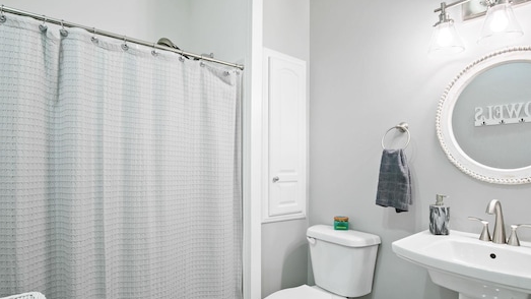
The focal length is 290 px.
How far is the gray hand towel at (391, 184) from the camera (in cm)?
146.6
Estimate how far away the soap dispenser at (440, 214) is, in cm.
131.0
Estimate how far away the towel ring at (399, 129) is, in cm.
152.3
